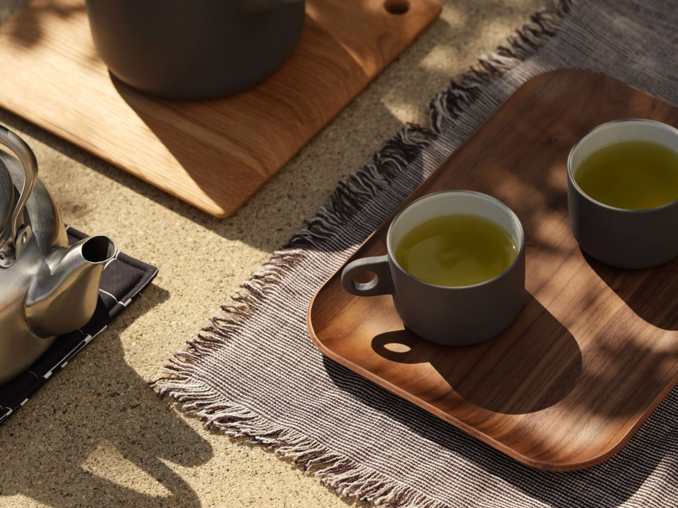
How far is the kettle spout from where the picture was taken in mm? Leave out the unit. 800
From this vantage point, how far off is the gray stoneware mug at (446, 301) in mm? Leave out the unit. 768
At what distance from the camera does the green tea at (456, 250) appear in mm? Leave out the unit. 805
